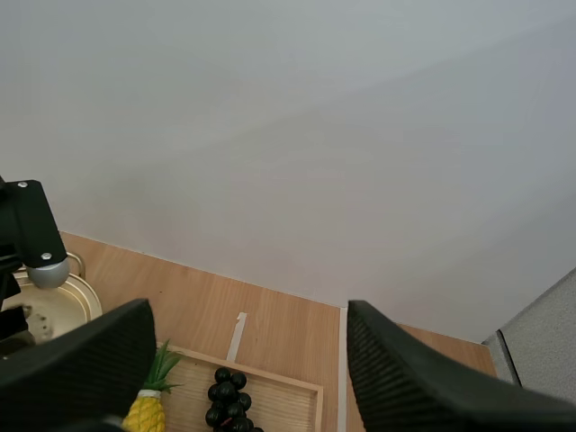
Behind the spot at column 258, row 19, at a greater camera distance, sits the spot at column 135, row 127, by 9.3 cm.
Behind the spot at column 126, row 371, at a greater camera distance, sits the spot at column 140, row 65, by 27.4 cm.
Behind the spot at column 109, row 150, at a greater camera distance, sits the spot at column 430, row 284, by 8.3 cm.
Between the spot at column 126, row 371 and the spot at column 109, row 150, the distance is 41.9 cm.
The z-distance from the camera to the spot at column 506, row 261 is 48.3 cm.
